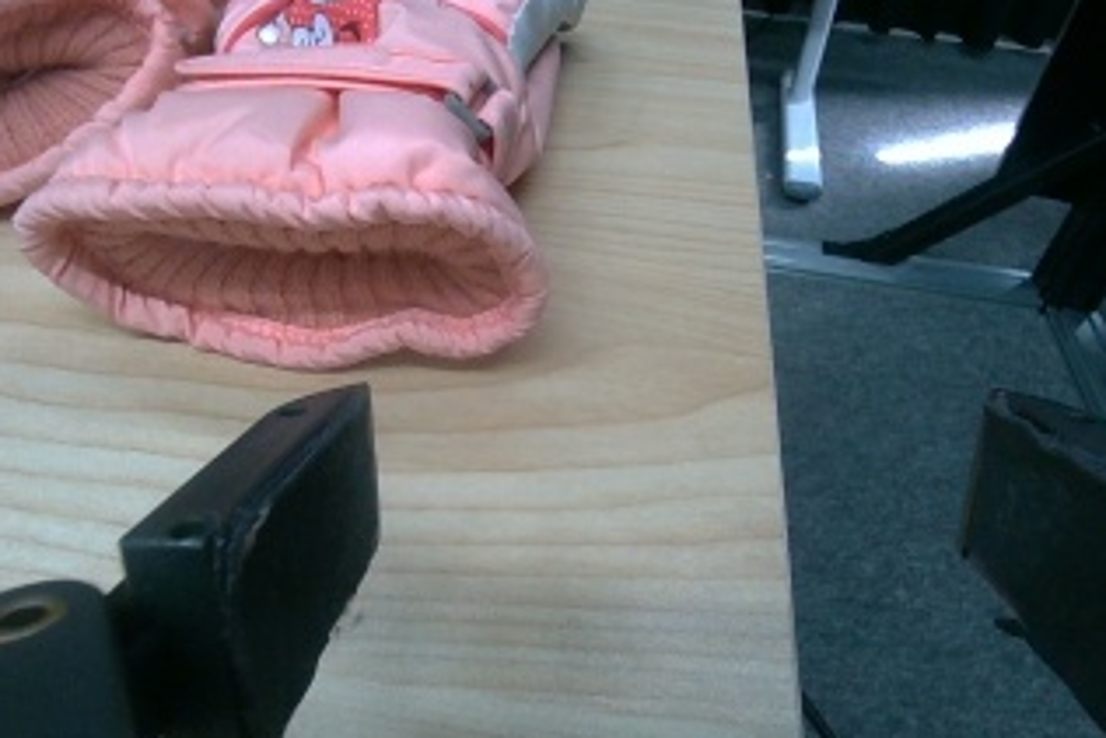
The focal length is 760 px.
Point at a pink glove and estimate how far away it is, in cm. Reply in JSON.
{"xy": [281, 222], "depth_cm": 13.8}
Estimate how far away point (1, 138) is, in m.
0.19
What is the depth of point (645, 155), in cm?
24.1
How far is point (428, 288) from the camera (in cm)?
15.7
